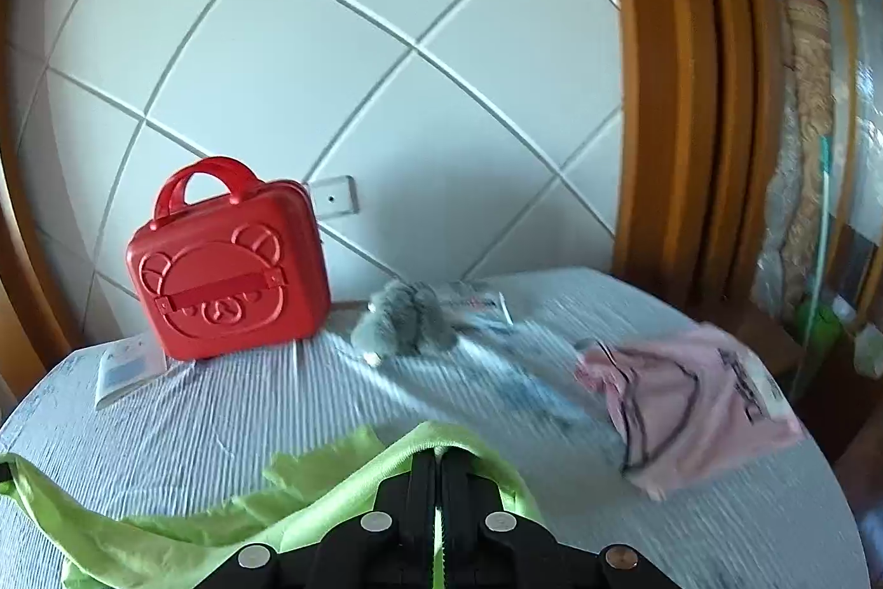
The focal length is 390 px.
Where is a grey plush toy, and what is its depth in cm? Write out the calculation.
Position in the image: (404, 322)
Edges: (353, 329), (441, 311)
Size in the image = sqrt((441 - 353)**2 + (329 - 311)**2) = 90 px
Real size ~ 12.4 cm
Depth = focal length * real size / size in the image = 390 * 12.4 / 90 = 53.7 cm
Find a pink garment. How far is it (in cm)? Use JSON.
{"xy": [693, 405], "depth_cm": 37.0}
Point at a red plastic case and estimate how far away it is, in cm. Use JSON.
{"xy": [227, 273], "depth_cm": 48.0}
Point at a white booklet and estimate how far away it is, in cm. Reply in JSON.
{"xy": [136, 359], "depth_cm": 56.6}
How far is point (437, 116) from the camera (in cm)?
69.3
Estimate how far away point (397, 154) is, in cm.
73.1
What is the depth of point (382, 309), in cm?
52.4
